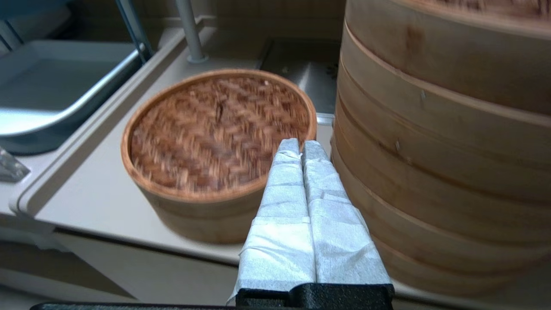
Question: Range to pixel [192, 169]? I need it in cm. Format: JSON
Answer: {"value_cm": 36.2}

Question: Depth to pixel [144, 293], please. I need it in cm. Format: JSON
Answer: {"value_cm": 64.5}

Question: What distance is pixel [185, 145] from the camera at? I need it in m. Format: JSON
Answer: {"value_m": 0.391}

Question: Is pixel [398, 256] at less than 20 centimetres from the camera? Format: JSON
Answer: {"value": false}

